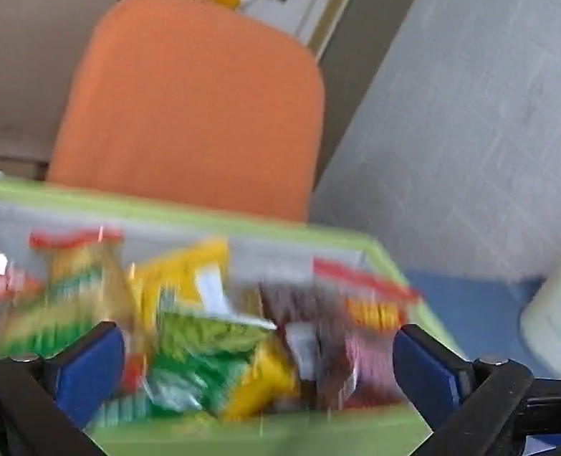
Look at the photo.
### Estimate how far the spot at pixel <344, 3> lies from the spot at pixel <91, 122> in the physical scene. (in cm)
About 64.4 cm

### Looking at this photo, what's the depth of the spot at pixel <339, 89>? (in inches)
About 45.1 in

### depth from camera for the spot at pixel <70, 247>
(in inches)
About 10.9 in

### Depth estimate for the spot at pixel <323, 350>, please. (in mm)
About 282 mm

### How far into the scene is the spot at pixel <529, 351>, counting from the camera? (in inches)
About 22.0 in

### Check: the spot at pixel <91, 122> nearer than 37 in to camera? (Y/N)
Y

